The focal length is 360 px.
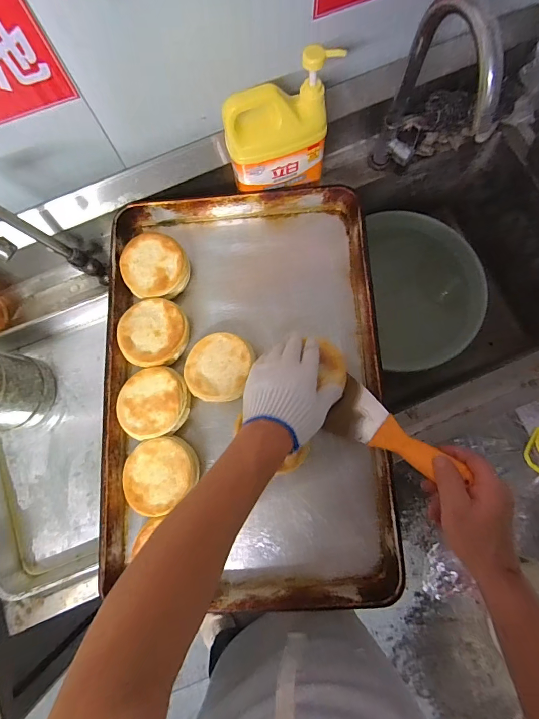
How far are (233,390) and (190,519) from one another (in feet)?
0.77

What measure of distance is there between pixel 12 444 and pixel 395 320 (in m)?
0.85

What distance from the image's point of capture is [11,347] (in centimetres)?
67.6

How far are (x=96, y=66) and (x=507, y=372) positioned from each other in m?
0.77

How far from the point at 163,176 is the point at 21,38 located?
0.23 m

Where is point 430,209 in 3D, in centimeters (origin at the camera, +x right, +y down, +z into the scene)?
(42.2, -39.5, 94.4)

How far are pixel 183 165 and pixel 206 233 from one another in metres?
0.12

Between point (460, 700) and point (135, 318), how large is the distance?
1.65m

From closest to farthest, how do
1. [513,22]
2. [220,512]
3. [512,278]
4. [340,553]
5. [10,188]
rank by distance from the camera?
[220,512]
[340,553]
[10,188]
[513,22]
[512,278]

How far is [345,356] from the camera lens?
1.870 feet

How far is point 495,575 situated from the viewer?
1.150ft

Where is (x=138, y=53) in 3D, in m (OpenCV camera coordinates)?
(-0.178, -0.415, 0.487)

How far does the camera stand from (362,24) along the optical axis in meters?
0.55

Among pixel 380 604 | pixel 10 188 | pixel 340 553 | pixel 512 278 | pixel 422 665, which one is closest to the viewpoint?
pixel 380 604

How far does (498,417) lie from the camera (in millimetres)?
1309

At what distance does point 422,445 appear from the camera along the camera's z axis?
1.452ft

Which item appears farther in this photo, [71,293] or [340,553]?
[71,293]

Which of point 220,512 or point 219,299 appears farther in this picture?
point 219,299

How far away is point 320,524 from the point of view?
526 mm

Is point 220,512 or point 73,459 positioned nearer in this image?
point 220,512

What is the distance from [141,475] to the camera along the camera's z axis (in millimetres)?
512

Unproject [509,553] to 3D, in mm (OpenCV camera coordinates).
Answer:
(234, 190, 351)

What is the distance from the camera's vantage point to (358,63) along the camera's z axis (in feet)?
1.97
